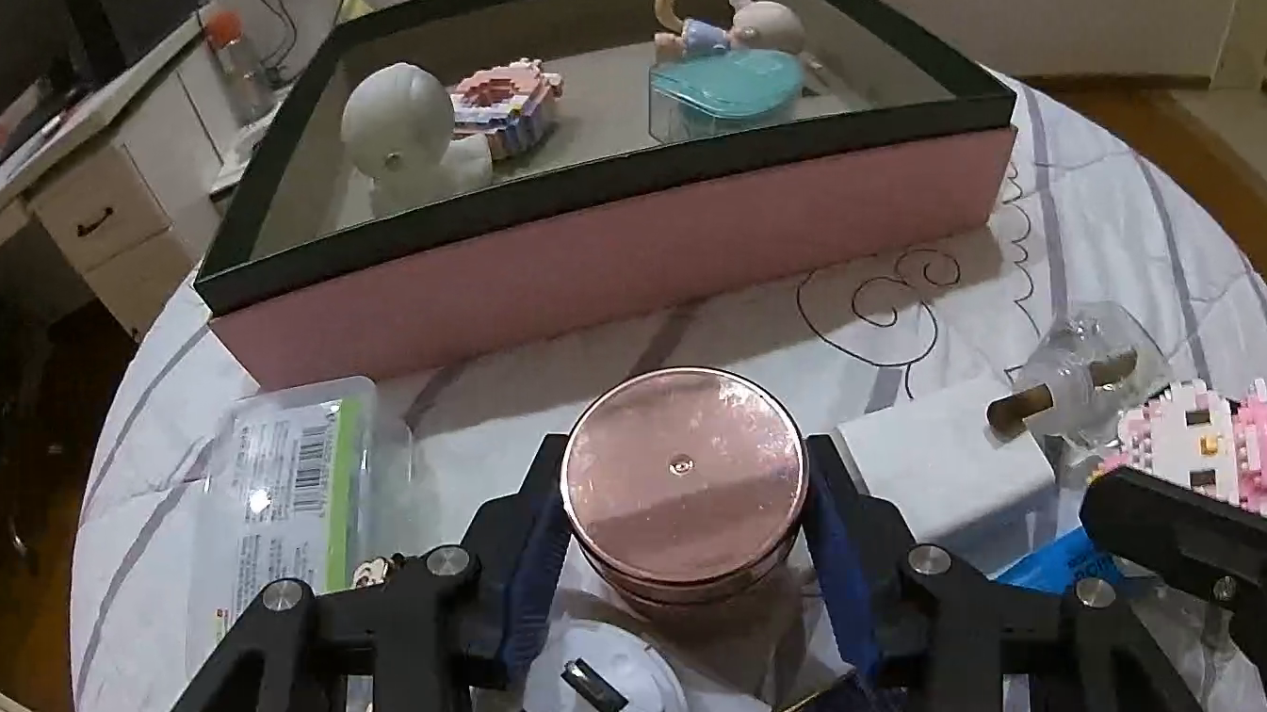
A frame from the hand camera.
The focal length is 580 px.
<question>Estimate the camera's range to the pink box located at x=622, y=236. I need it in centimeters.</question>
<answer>~16.2 centimeters</answer>
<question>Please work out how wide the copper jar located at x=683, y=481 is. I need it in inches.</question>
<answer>~1.7 inches</answer>
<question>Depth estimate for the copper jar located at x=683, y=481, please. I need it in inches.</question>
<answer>~3.8 inches</answer>
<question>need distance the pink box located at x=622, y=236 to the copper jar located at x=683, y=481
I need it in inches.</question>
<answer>~3.3 inches</answer>
